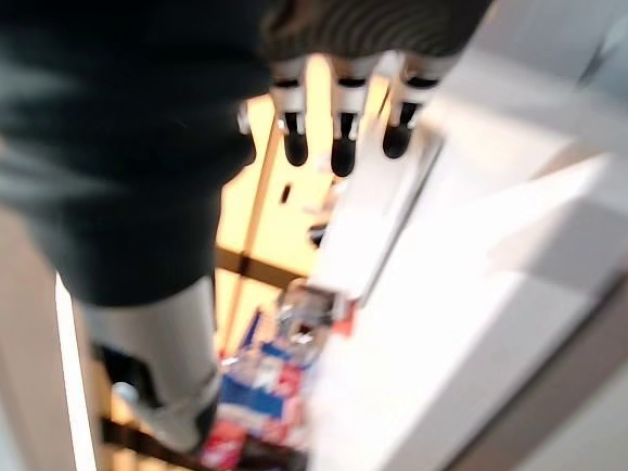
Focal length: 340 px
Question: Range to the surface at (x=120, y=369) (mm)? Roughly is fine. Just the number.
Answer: 85

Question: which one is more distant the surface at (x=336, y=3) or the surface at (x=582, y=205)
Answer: surface at (x=582, y=205)

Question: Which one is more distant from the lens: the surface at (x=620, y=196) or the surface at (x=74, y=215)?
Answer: surface at (x=620, y=196)

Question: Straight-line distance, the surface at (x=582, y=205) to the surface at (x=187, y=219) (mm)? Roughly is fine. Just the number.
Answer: 135

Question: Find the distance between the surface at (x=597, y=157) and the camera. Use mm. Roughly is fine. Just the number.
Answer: 128

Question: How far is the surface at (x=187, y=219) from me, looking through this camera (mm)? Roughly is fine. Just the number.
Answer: 65

